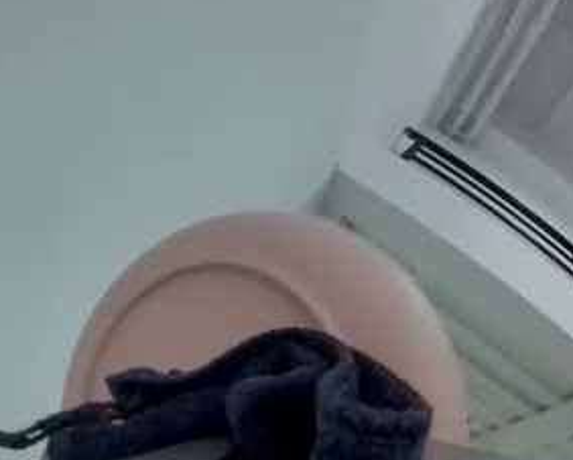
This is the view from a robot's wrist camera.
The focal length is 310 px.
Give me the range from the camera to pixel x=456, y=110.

2816 millimetres

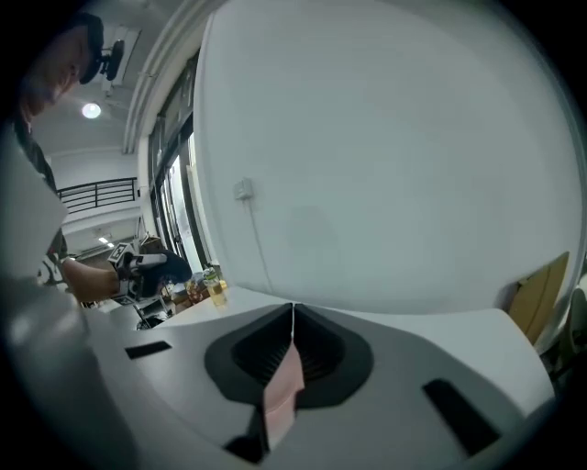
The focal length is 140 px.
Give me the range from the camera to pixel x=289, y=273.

596 millimetres

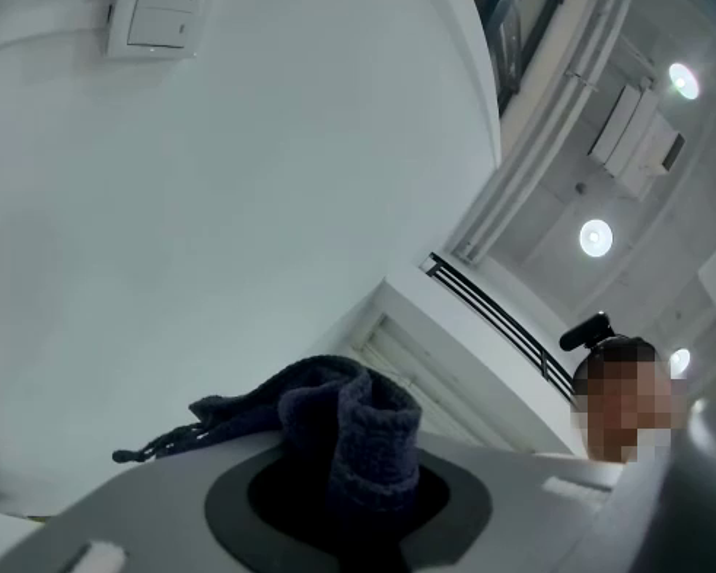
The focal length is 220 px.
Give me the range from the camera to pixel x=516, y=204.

2660 millimetres

